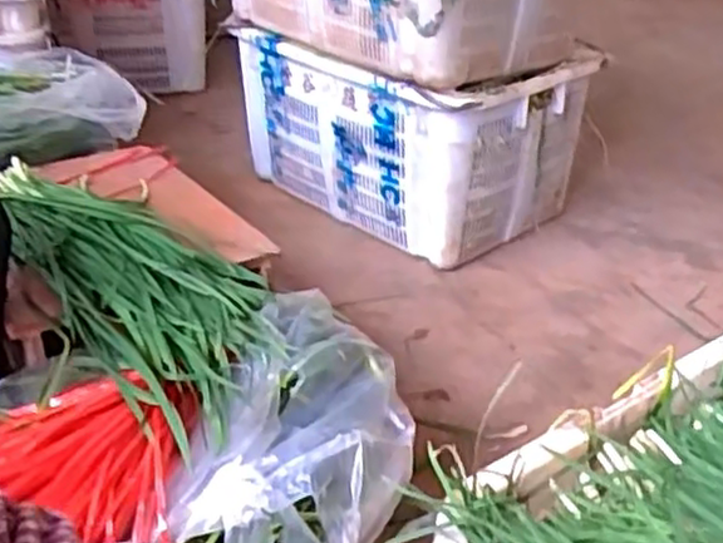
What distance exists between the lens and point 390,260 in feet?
5.579

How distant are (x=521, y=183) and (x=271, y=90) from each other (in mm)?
512

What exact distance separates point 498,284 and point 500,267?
81 mm

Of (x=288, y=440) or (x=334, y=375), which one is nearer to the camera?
(x=288, y=440)

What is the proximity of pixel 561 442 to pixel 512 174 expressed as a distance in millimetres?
945

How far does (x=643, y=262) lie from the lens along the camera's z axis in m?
1.700

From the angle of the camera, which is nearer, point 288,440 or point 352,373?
point 288,440

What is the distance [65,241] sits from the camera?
1.053 meters

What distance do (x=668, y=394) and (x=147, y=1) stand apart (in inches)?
65.78

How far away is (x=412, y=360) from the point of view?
1428 millimetres

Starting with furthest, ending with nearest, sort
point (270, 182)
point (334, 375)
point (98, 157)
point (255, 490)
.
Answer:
point (270, 182) → point (98, 157) → point (334, 375) → point (255, 490)

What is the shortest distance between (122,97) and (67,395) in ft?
2.293

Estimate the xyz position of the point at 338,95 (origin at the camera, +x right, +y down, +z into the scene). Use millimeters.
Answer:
(-41, -319, 1553)

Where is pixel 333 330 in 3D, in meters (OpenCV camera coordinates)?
(-0.031, 0.067, 0.983)

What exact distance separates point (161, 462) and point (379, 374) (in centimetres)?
24.4

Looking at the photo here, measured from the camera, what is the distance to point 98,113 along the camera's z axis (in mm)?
1395

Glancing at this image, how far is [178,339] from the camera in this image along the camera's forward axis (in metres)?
0.931

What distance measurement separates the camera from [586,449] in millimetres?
706

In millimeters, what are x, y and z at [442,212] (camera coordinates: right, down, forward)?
(148, -108, 1550)

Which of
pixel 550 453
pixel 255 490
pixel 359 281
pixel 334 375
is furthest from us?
pixel 359 281

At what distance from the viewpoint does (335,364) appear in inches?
37.38

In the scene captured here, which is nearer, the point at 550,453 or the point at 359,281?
the point at 550,453

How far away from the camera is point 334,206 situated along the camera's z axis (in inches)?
69.21
